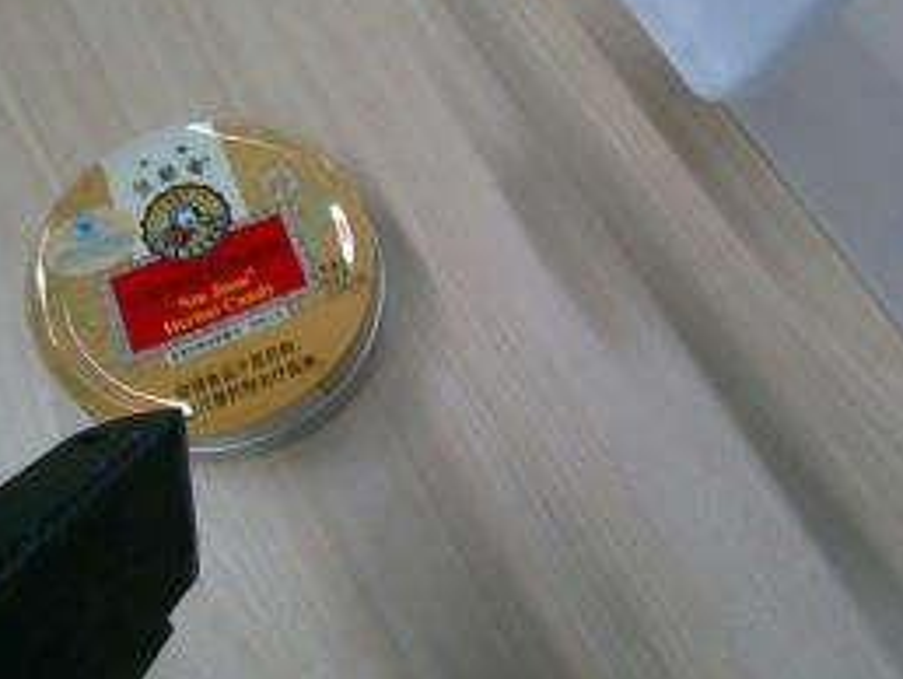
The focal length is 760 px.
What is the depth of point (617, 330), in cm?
17.3
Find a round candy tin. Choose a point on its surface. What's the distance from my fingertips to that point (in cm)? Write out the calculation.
Where the fingertips would meet: at (541, 421), depth: about 11.2 cm
Round candy tin: at (208, 281), depth: about 15.3 cm
Forward = object depth - fingertip depth = 15.3 - 11.2 = 4.1 cm
Right of the fingertips: about -6.4 cm
Down from the fingertips: about -2.6 cm
Distance = sqrt(forward^2 + right^2 + down^2) = sqrt(4.1^2 + (-6.4)^2 + (-2.6)^2) = 8.0 cm
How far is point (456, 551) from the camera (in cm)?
15.9
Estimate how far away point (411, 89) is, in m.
0.192
